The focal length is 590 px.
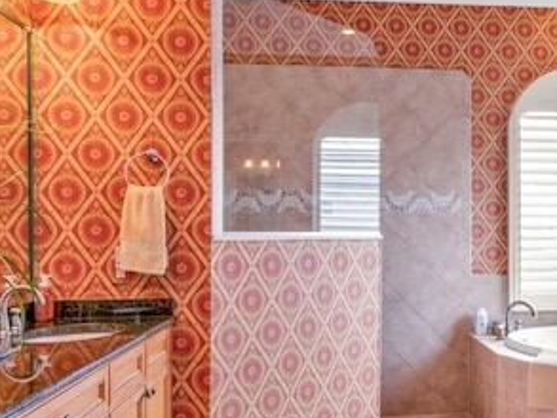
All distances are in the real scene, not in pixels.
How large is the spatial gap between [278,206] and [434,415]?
1829mm

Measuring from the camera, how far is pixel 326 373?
317 cm

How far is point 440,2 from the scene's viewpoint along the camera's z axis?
4.17m

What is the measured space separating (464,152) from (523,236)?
0.75 metres

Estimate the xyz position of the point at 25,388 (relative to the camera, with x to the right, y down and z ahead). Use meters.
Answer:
(-0.59, 0.43, 1.53)

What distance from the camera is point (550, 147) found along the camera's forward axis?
4068mm

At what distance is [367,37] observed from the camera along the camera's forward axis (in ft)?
13.8

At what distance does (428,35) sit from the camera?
4189mm

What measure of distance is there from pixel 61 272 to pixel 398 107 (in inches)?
96.5

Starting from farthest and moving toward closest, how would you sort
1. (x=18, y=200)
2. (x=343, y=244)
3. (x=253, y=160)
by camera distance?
1. (x=253, y=160)
2. (x=343, y=244)
3. (x=18, y=200)

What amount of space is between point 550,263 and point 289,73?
2292mm

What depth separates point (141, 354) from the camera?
2325mm

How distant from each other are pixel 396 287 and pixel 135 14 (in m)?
2.39

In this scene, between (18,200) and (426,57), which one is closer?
(18,200)

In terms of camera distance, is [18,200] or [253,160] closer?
[18,200]

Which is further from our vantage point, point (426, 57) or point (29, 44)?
point (426, 57)

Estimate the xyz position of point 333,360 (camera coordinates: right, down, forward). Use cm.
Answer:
(31, 83, 320)

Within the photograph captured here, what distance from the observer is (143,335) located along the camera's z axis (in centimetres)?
231

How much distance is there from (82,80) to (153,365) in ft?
4.19

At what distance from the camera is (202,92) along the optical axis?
2.76 metres

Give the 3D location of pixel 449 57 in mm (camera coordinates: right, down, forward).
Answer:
(1241, -1087, 4171)

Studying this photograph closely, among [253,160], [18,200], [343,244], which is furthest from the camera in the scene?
[253,160]

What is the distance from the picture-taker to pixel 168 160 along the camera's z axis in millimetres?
2769
